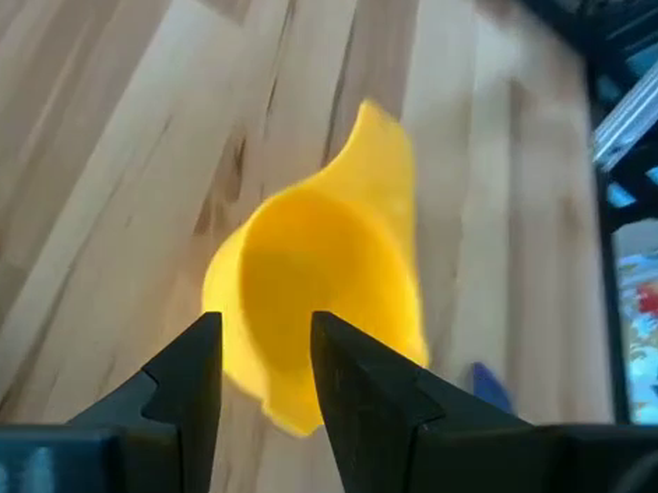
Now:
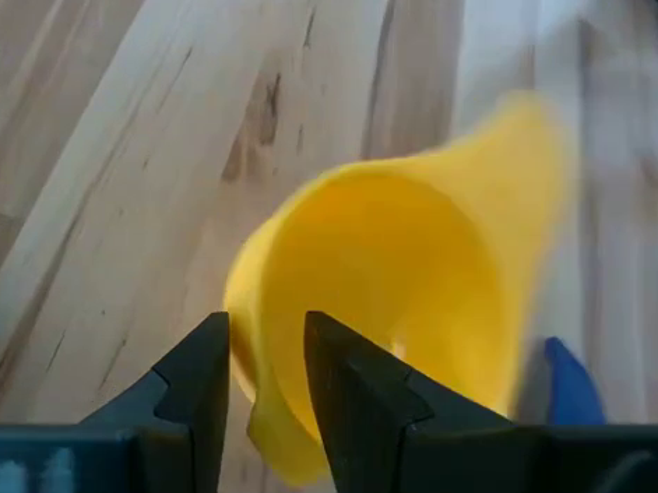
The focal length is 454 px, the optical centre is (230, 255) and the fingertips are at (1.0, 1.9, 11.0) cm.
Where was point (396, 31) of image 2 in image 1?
[347, 95]
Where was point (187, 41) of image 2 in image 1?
[166, 114]
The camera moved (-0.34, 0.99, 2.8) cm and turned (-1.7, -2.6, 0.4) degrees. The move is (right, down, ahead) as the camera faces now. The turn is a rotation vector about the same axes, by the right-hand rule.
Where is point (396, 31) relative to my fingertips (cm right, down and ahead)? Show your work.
Match in image 1: (347, 95)
Lens distortion: small
With the camera's turn undone = (347, 95) rotated by (1.7, 2.6, -0.4) degrees = (369, 77)
Disparity in y = 77 - 31 = 46 px
Pixels from centre = 77 - 255 = -178 px
Depth = (focal length · move down - pixels from centre · move ahead) / disparity = (454 · 0.99 - (-178) · 2.8) / 46 = (449.46 - (-498.4)) / 46 = 947.86 / 46 = 20.6 cm
Right of the camera ≈ 7.6 cm
Down from the camera ≈ -10.3 cm
From the fingertips = (right, down, depth) - fingertips = (7.6, -10.3, 20.6) - (1.0, 1.9, 11.0) = (6.6, -12.2, 9.6) cm
If I closed now, would that point be between the fingertips? no
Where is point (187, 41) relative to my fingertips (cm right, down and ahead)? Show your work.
Match in image 1: (166, 114)
Lens distortion: small
With the camera's turn undone = (166, 114) rotated by (1.7, 2.6, -0.4) degrees = (185, 100)
Disparity in y = 100 - 41 = 59 px
Pixels from centre = 100 - 255 = -155 px
Depth = (focal length · move down - pixels from centre · move ahead) / disparity = (454 · 0.99 - (-155) · 2.8) / 59 = (449.46 - (-434)) / 59 = 883.46 / 59 = 15.0 cm
Right of the camera = (x - centre x) · depth / focal length = (187 - 230) · 15.0 / 454 = -1.4 cm
Down from the camera = (y - centre y) · depth / focal length = (41 - 255) · 15.0 / 454 = -7.1 cm
From the fingertips = (right, down, depth) - fingertips = (-1.4, -7.1, 15.0) - (1.0, 1.9, 11.0) = (-2.4, -9.0, 4.0) cm
If I closed now, would that point be between the fingertips? no
